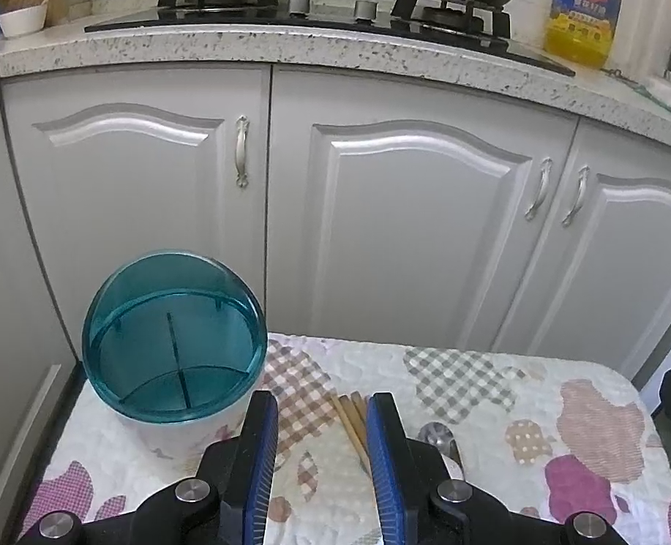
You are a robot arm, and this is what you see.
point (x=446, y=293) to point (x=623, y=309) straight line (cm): 40.1
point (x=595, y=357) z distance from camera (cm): 87.9
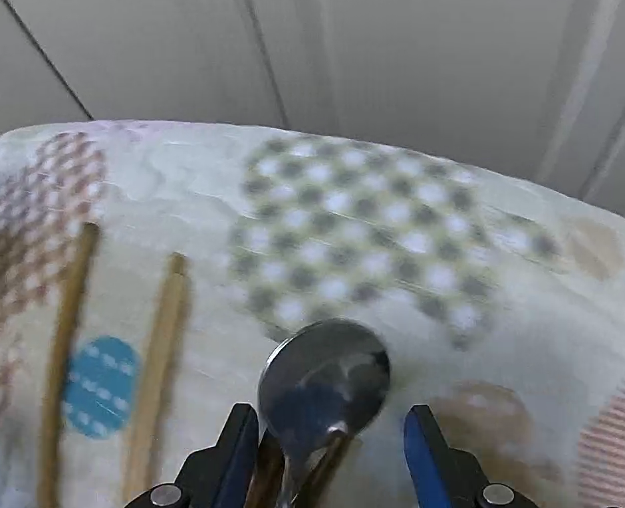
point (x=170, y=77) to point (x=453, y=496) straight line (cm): 65.8
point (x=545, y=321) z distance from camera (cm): 12.3
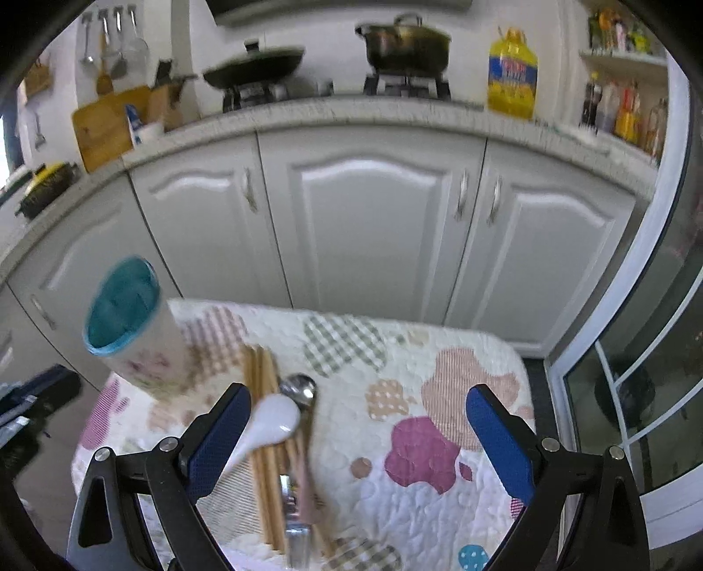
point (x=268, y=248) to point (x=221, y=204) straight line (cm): 16.9
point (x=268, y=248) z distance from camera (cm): 64.8
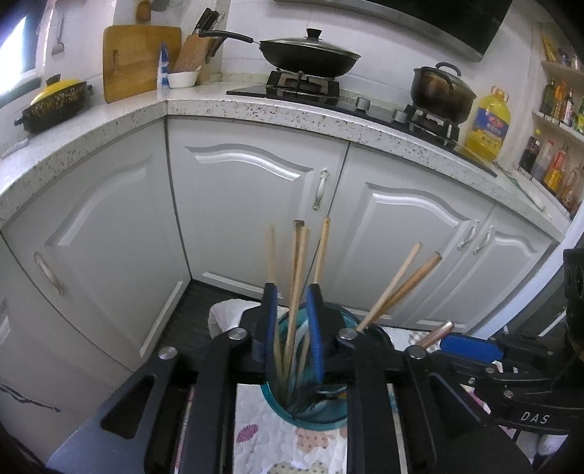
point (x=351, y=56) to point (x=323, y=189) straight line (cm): 43.8
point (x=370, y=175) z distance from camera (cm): 47.4
